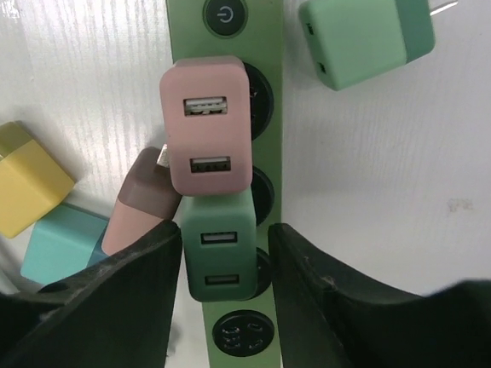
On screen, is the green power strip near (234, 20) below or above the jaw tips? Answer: above
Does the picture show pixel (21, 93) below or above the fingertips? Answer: above
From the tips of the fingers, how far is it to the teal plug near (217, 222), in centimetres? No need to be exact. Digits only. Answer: 4
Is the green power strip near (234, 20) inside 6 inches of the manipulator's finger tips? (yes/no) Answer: yes
